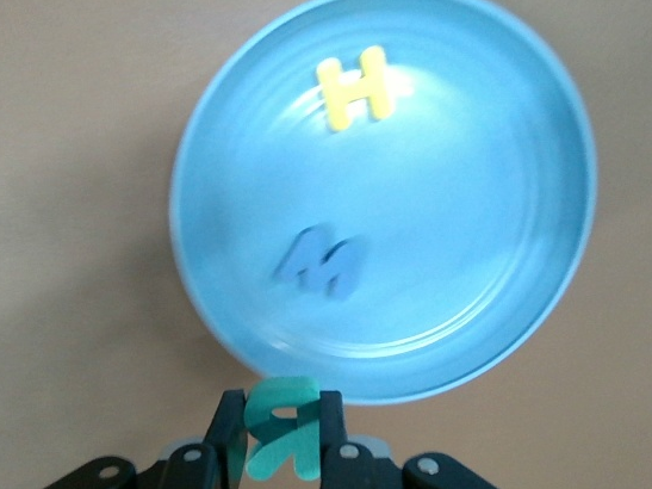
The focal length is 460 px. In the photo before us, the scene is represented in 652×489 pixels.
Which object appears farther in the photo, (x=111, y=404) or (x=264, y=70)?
(x=111, y=404)

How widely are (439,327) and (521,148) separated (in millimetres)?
101

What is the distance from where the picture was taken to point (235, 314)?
0.747 ft

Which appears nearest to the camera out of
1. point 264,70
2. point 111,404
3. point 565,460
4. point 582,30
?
point 264,70

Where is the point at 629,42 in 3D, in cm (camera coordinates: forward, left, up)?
(22.8, -14.9, 9.9)

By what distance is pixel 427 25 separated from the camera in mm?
204

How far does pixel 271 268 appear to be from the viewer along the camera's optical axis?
234mm

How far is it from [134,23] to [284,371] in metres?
0.178

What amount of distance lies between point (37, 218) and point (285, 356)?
0.459ft

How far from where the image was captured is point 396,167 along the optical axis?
8.98 inches

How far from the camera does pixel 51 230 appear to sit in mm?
221

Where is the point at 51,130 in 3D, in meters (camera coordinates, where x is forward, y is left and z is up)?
(0.208, 0.127, 0.053)

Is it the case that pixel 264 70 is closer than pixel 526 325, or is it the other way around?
pixel 264 70

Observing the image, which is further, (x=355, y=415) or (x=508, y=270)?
(x=355, y=415)

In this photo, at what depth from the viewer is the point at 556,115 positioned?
0.710 ft

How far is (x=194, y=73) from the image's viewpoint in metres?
0.209

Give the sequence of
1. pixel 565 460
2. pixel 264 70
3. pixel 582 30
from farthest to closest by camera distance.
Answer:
pixel 565 460
pixel 582 30
pixel 264 70

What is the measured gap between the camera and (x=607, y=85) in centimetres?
23.3

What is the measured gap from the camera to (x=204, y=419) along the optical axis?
0.262 metres

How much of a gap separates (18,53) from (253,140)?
0.109 metres

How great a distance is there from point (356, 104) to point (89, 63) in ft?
0.401

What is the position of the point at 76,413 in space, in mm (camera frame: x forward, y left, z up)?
(251, 139, -94)

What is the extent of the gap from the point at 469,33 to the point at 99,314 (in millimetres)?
225
